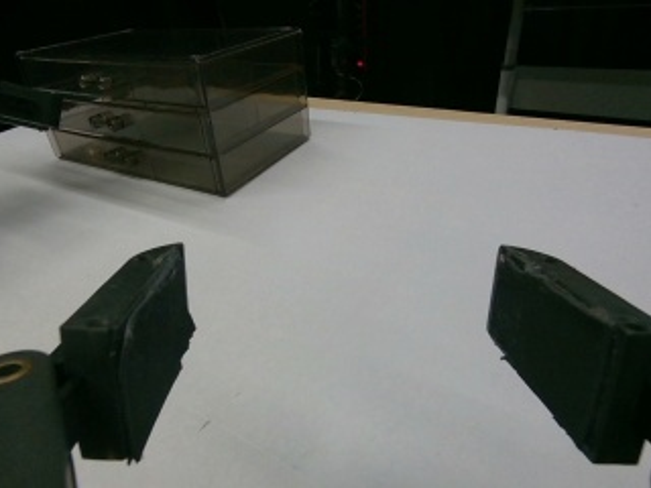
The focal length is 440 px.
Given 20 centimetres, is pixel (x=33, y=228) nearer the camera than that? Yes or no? no
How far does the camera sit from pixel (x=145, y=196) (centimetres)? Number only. 36.3
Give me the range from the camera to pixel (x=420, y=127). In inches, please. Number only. 17.7
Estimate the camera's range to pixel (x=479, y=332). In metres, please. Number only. 0.214
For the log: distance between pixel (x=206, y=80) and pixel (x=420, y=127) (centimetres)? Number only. 22.9
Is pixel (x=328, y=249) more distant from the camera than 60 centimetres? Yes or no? no
